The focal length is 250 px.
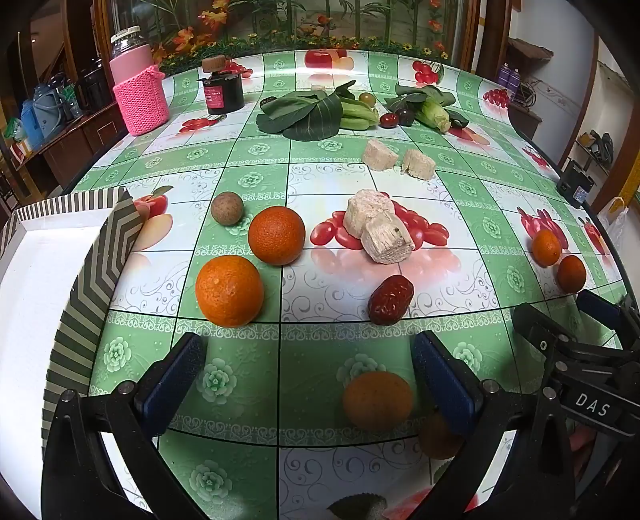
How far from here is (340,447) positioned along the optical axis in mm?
83

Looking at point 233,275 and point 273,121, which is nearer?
point 233,275

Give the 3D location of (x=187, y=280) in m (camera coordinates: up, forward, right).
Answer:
(-0.011, 0.133, -0.071)

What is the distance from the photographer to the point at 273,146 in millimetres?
220

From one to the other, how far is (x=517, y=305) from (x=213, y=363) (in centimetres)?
18.8

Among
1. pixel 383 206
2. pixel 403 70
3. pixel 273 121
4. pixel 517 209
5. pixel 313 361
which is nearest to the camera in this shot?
pixel 313 361

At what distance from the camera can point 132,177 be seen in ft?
0.677

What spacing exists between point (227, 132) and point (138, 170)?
113 mm

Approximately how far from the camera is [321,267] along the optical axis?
5.44 inches

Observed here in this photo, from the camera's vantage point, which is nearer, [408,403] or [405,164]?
[408,403]

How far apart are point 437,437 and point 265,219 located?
0.428 feet

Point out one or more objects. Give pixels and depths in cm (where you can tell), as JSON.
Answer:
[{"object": "round orange tangerine", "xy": [377, 400], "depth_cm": 8.4}, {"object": "tablecloth", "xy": [256, 160], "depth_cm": 20.6}, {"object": "zigzag-striped white box", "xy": [24, 288]}, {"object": "green patterned tabletop", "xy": [240, 360], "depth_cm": 10.7}]

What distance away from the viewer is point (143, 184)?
0.195 meters

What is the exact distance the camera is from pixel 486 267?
0.449 feet

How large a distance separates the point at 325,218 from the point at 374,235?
0.044 m

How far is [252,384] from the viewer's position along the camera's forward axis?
10.0 centimetres

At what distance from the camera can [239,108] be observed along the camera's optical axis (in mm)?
302

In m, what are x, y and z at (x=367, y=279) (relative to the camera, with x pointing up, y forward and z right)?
(-0.010, 0.133, 0.032)
